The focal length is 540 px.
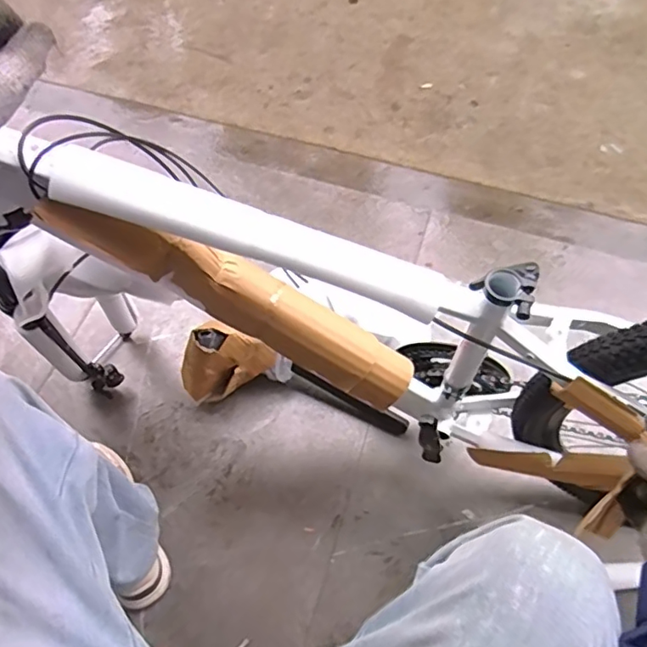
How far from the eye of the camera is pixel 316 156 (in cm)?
163.9

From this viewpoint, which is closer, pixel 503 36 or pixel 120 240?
pixel 120 240

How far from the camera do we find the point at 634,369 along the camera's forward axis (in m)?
0.515

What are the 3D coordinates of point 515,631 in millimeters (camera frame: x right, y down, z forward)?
(134, 215, 377)

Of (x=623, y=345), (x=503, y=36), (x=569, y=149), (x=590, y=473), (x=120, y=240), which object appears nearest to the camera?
(x=623, y=345)

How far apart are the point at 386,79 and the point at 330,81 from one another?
0.614ft

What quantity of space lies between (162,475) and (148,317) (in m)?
0.318

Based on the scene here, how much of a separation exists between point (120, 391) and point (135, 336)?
0.376ft

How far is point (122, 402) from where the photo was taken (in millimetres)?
991

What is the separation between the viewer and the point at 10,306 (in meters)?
0.725

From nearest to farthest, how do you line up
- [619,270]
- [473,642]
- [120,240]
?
1. [473,642]
2. [120,240]
3. [619,270]

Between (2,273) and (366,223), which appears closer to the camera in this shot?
(2,273)

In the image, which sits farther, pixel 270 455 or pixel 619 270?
pixel 619 270

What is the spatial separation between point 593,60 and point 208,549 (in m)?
1.943

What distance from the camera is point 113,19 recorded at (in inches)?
82.62

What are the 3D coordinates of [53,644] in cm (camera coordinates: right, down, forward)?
(-22.0, 26.1, 43.9)

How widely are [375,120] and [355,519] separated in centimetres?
127.0

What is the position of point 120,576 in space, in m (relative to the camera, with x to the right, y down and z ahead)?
(-0.268, 0.334, 0.714)

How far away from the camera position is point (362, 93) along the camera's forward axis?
1.765 metres

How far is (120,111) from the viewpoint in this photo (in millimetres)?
1763

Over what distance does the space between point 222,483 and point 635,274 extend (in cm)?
102.9

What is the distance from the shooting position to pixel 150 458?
0.936m

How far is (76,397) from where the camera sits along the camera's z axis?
989mm
